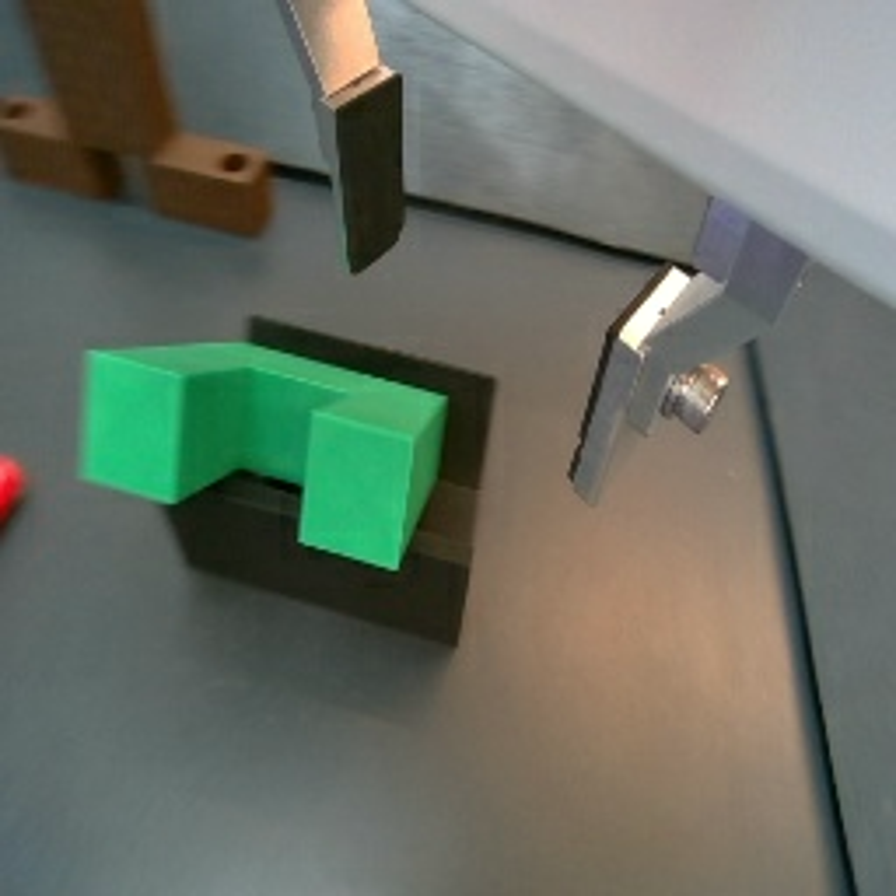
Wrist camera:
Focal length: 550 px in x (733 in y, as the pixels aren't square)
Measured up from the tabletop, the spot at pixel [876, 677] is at two centimetres.
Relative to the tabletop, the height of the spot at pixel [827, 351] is three centimetres.
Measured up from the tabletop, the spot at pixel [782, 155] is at eighteen centimetres.
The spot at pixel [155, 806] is zero centimetres above the tabletop.
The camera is twenty-one centimetres above the tabletop.
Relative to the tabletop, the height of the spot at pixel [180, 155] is three centimetres.
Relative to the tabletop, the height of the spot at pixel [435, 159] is two centimetres.
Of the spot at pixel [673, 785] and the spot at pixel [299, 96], the spot at pixel [673, 785] is lower.
